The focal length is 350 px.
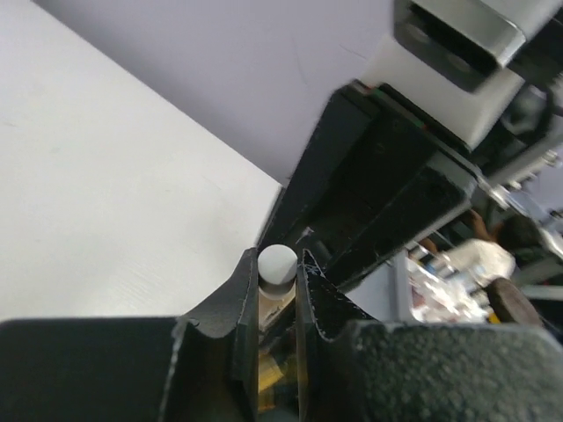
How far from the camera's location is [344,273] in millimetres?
161

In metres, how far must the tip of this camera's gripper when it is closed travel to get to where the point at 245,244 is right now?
0.47

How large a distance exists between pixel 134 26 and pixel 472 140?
29.54 inches

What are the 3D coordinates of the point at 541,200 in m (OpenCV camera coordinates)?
(1.333, -0.081, 1.757)

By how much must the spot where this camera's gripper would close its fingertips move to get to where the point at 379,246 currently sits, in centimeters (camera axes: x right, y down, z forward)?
(4.5, -0.4, 0.5)

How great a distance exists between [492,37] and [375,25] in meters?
0.58

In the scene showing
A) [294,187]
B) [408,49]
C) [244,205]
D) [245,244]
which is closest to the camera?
[408,49]

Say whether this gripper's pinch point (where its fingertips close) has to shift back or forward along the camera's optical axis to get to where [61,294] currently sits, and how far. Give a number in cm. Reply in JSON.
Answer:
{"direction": "forward", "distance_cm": 25.0}

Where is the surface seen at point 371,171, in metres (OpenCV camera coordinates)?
(0.040, -0.020, 0.156)

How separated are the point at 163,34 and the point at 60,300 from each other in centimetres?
54.7

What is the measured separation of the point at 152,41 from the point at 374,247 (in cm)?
72.7

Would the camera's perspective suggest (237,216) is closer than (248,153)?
Yes

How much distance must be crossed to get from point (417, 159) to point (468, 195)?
2.5cm

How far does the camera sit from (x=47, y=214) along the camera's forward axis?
1.448 ft

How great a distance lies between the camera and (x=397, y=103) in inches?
5.86

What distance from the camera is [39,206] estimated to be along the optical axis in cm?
44.1

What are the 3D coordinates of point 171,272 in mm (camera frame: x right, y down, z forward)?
(-161, 82, 499)

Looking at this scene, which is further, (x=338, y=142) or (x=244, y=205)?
(x=244, y=205)

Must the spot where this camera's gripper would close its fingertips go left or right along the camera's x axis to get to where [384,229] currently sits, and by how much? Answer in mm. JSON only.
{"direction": "right", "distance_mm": 47}

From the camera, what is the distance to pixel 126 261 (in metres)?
0.47

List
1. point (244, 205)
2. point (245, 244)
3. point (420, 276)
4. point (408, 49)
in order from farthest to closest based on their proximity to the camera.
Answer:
point (420, 276), point (244, 205), point (245, 244), point (408, 49)

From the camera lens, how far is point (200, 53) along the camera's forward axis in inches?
27.33

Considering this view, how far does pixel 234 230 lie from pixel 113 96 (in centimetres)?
33.4

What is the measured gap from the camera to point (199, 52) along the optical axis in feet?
2.27

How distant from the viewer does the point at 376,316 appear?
28.26 inches

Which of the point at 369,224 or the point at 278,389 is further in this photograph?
the point at 278,389

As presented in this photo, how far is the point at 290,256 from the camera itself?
0.433ft
